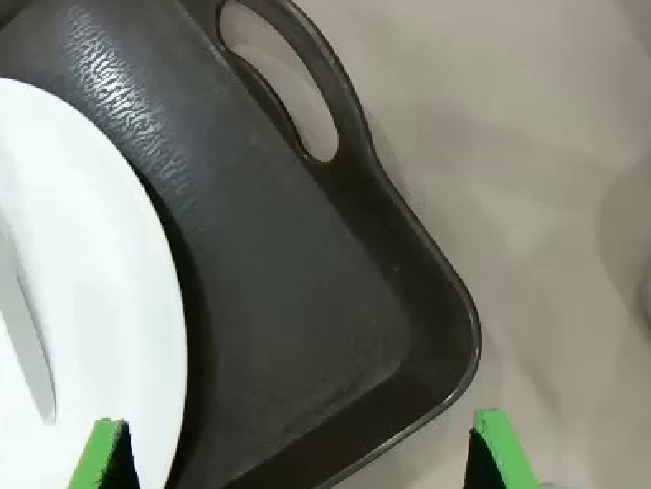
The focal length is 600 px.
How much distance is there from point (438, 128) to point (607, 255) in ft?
0.30

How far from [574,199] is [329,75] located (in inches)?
4.53

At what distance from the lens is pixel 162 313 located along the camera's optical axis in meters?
0.22

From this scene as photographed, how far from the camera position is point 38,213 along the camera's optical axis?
0.24 metres

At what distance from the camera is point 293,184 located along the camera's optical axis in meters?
0.24

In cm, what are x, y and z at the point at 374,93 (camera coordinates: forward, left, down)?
(25.3, -2.1, -6.5)

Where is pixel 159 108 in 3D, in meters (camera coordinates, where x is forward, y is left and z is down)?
(0.254, 0.073, -0.061)

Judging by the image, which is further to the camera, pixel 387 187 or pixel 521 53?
pixel 521 53

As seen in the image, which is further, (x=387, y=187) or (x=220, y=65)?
(x=220, y=65)

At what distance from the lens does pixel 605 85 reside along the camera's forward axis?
0.25m

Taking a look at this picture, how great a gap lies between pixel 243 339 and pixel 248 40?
13.3 centimetres

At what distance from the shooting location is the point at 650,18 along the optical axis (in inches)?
9.86

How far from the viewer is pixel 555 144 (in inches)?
9.65

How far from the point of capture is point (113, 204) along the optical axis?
231 mm

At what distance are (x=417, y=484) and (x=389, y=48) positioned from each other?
0.610 feet

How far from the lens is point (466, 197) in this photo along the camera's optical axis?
0.801 feet
